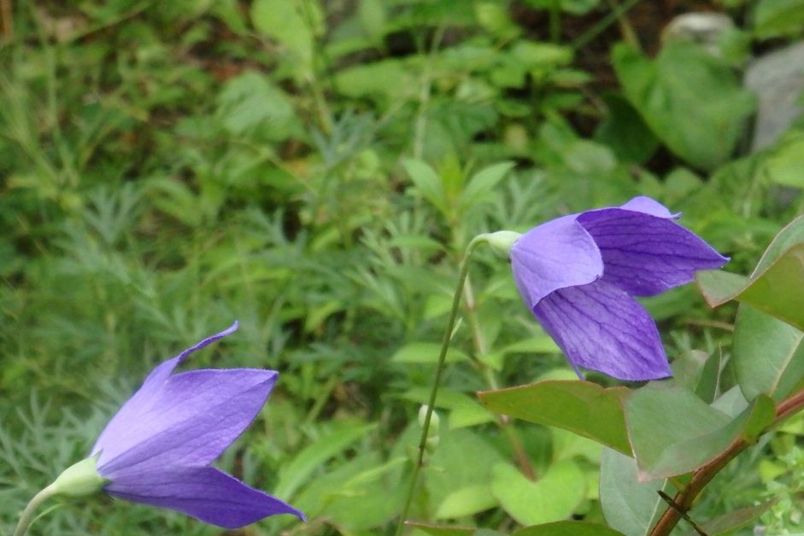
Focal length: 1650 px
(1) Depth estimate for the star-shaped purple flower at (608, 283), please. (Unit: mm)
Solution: 409
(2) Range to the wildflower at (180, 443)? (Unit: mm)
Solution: 394
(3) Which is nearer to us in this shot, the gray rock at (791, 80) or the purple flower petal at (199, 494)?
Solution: purple flower petal
